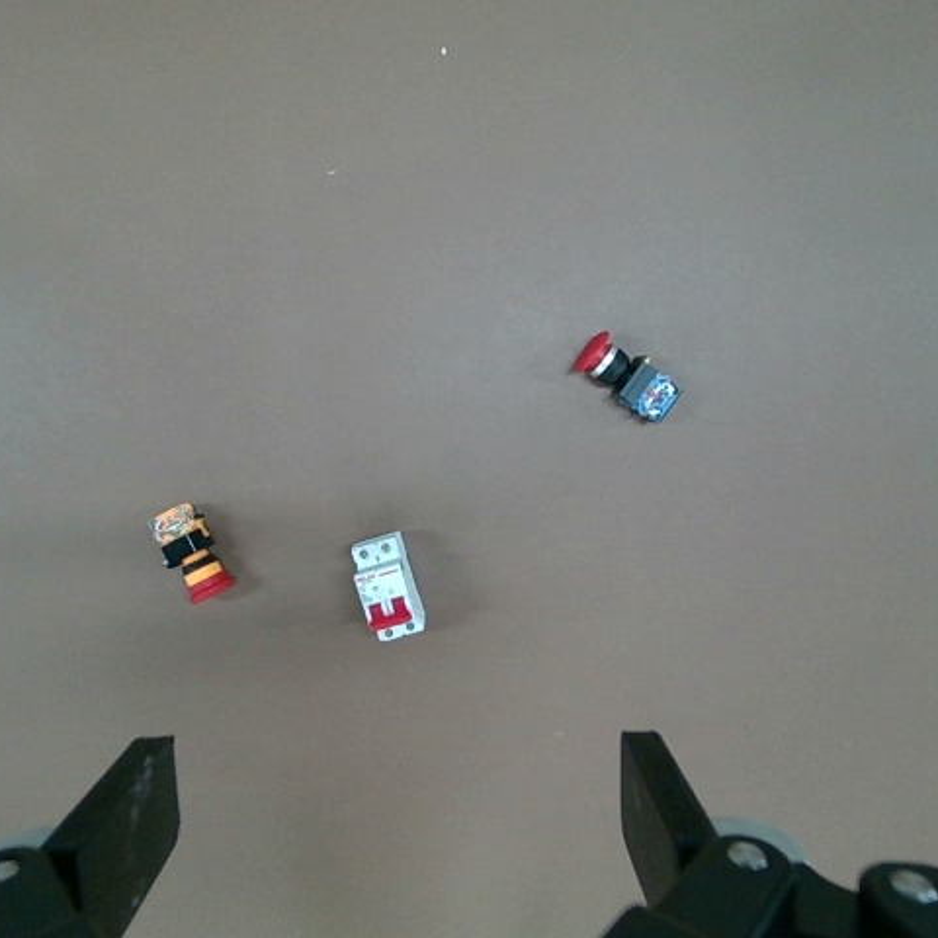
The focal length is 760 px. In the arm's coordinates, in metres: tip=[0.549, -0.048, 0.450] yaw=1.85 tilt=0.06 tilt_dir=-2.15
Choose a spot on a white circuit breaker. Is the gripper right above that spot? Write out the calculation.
White circuit breaker: pixel (393, 610)
Spot straight below the gripper: (450, 505)
Gap right in the picture ≈ -0.041 m
Gap up in the picture ≈ -0.070 m
Picture right, in the arm's axes = (cos(yaw), sin(yaw)) = (cos(1.85), sin(1.85)) = (-0.276, 0.961)
Picture up, in the arm's axes = (-sin(yaw), cos(yaw)) = (-0.961, -0.276)
Move = gap right × picture right + gap up × picture up = -0.041 × (-0.276, 0.961) + (-0.070) × (-0.961, -0.276) = (0.079, -0.020) m
Goal = tip + move = (0.549, -0.048) + (0.079, -0.020) = (0.628, -0.068) m
Length of the move = √(0.079² + (-0.020)²) = 0.081 m
Lined up (within 0.02 m)? 0.081 ≥ 0.02, so no
